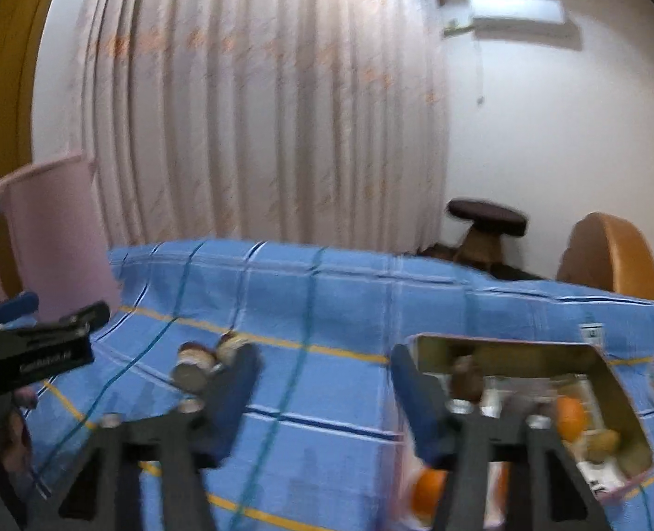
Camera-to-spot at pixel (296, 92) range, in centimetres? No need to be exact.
107 cm.
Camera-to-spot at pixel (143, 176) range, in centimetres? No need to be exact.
76 cm.
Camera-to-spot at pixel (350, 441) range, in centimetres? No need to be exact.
17 cm.
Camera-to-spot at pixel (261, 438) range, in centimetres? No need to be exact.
17 cm.
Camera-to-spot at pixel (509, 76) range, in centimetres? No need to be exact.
156 cm.
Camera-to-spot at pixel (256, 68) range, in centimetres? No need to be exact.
92 cm.
